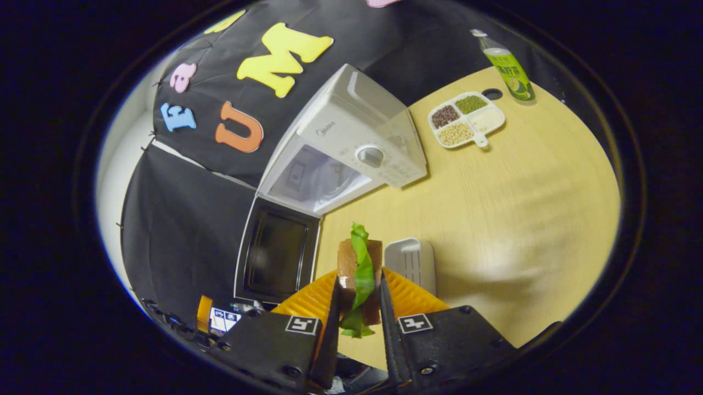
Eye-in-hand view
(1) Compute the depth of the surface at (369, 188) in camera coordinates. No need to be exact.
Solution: About 0.43 meters
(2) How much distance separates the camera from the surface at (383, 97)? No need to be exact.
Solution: About 0.32 meters
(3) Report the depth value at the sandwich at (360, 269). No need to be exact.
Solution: About 0.11 meters
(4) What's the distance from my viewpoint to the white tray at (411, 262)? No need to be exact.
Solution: About 0.29 meters
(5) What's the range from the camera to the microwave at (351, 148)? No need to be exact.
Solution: About 0.27 meters
